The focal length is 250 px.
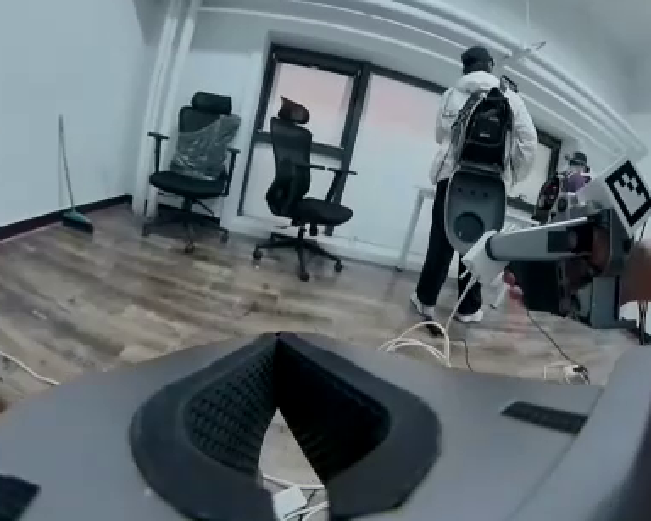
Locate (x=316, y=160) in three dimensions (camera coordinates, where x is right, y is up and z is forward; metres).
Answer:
(-0.074, 0.996, 2.428)

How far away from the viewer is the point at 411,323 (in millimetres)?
1636

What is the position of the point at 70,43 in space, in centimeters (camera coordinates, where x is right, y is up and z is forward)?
(-161.4, 134.4, 74.5)

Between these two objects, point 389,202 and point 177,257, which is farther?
point 389,202

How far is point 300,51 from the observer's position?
6.429 ft

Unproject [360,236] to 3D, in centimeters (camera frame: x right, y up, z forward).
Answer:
(37.5, 24.9, 276.8)

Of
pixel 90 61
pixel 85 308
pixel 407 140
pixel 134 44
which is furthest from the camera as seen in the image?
pixel 407 140

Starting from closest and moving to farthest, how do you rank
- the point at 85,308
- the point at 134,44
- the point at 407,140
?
1. the point at 85,308
2. the point at 134,44
3. the point at 407,140

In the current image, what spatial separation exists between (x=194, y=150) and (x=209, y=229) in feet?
2.380

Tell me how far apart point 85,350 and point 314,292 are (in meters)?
1.267

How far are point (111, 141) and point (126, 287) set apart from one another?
1520 millimetres

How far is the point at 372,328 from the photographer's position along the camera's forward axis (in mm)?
1479

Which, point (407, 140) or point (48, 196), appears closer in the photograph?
point (48, 196)

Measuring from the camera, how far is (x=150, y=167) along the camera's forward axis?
1790mm

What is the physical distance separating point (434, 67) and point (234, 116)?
1946mm

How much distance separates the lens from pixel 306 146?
2027 mm

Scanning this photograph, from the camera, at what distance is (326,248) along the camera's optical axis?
8.073ft

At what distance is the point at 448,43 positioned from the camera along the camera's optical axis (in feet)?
5.566

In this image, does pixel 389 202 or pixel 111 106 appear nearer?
pixel 111 106

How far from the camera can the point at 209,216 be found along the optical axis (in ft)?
7.241

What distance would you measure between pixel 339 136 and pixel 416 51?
111.1 cm

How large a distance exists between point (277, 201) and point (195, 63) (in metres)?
1.540

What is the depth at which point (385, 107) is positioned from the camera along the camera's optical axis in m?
2.313
